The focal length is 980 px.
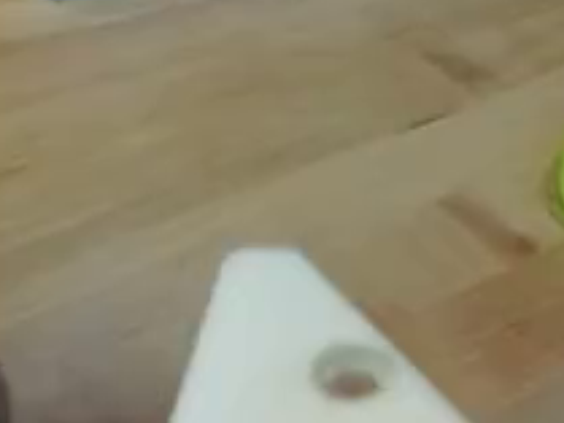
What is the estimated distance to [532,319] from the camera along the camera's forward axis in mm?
363

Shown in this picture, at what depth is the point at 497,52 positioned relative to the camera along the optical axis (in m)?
0.492

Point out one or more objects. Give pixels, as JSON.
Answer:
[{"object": "bare white holder", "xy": [306, 402]}]

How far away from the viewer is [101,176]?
0.417m

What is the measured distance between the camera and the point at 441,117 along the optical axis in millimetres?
451

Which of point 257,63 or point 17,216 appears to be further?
point 257,63

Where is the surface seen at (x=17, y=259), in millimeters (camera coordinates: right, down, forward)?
(-93, 16, 383)

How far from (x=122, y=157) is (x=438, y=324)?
152mm

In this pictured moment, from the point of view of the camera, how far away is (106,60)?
47.4cm

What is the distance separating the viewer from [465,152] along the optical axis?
0.433 meters

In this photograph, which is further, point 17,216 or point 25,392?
point 17,216

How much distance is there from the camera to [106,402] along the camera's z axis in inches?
13.31

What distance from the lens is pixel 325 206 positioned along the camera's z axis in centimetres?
40.5

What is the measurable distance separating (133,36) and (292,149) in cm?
11.0

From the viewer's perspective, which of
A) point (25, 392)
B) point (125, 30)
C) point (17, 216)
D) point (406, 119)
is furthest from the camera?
point (125, 30)

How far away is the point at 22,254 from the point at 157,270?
4.9 centimetres

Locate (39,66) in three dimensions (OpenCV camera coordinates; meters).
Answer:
(-0.107, -0.067, 0.470)

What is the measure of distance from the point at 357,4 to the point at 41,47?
15.8 cm
